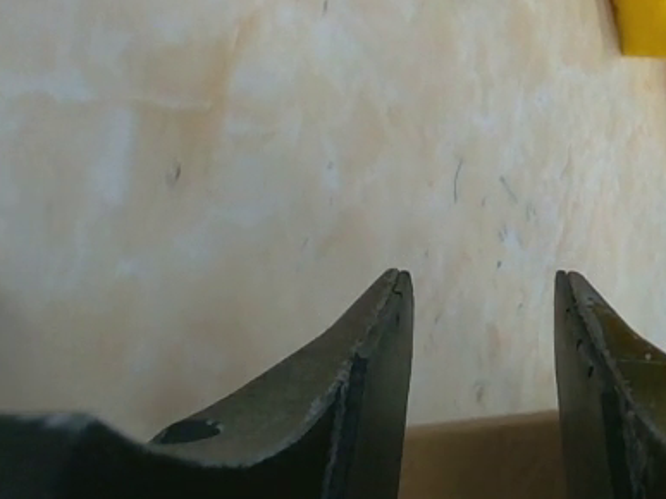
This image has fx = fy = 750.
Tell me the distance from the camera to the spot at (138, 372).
Around 201 mm.
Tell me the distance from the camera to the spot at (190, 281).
Around 213 mm.
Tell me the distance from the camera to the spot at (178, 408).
Around 211 mm.
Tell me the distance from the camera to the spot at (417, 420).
Around 304 mm.
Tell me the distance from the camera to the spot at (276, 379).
Around 96 mm.
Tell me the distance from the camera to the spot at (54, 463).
Around 36 mm.
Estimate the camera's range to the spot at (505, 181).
Around 366 mm.
